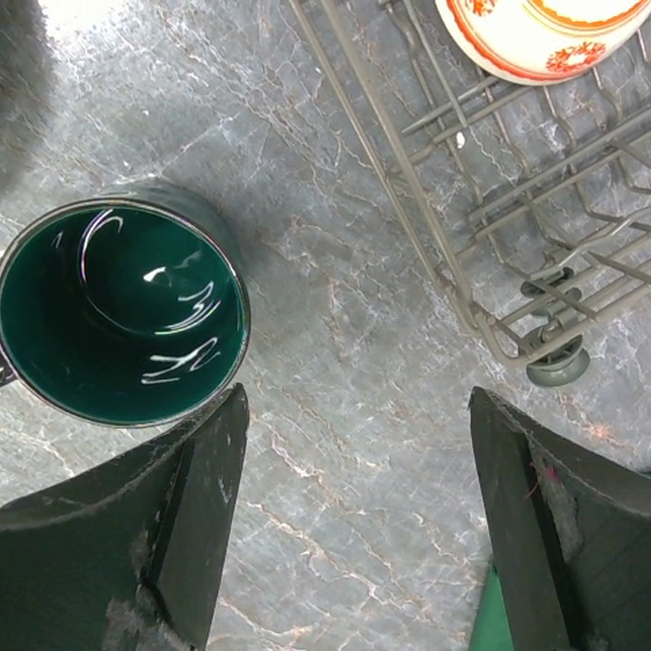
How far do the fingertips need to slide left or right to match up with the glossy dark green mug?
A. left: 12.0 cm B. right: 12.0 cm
A
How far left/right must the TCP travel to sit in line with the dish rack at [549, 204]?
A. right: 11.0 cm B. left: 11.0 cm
A
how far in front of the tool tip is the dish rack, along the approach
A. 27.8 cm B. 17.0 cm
B
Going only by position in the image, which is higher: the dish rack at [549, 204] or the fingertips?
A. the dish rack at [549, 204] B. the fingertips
A
